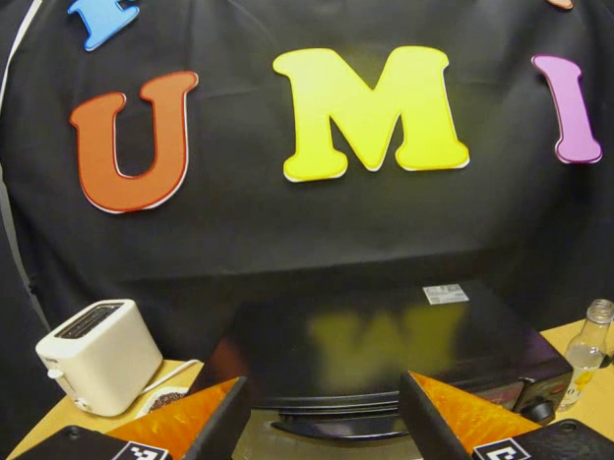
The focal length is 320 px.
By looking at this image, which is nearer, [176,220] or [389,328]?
[389,328]

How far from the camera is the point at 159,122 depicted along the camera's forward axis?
1.728 feet

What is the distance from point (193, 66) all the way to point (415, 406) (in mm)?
666

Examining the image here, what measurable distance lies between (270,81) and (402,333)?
0.52 m

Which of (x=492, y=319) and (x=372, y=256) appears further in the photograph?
(x=372, y=256)

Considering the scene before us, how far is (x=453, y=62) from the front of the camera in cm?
47.8

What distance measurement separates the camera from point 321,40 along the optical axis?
0.50 metres

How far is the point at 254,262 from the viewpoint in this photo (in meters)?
0.57

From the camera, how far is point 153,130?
0.53 meters

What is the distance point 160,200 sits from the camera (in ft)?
1.80

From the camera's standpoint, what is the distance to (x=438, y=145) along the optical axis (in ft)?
1.69

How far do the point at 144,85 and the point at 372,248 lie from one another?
587 millimetres

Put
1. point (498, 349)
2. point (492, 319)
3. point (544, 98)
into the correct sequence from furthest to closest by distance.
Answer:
point (544, 98) > point (492, 319) > point (498, 349)

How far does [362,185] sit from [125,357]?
1.752 feet

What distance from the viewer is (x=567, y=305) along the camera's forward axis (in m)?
0.52

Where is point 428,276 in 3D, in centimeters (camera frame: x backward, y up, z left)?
(-54.6, -9.7, -22.5)

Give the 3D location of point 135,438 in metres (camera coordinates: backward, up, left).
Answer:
(-0.071, -0.078, 0.060)

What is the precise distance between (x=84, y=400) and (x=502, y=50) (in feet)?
3.40

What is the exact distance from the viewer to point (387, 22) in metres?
0.48

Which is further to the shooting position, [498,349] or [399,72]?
[399,72]

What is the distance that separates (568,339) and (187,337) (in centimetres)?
79.9

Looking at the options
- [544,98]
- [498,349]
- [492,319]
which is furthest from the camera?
[544,98]

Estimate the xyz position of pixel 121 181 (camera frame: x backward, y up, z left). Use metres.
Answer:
(-0.539, 0.114, 0.367)
